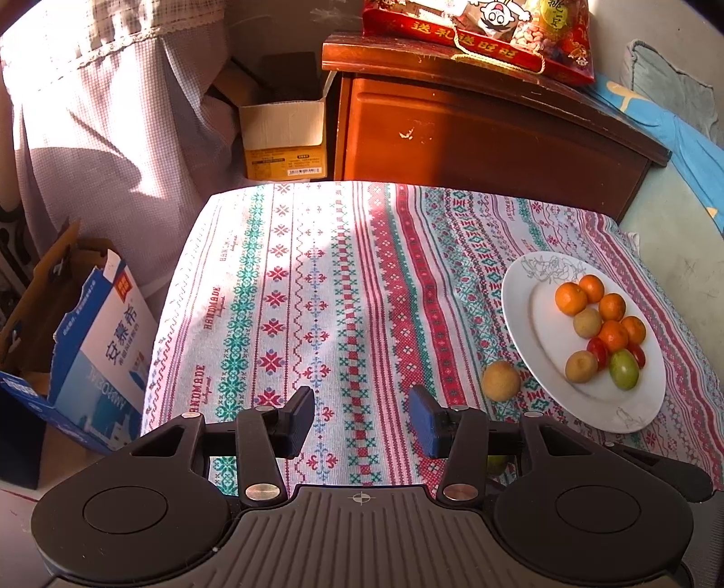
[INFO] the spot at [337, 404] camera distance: 0.210 meters.
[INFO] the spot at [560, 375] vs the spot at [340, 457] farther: The spot at [560, 375].
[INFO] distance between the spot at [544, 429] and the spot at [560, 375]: 0.184 meters.
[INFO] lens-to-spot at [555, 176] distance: 0.369 meters.
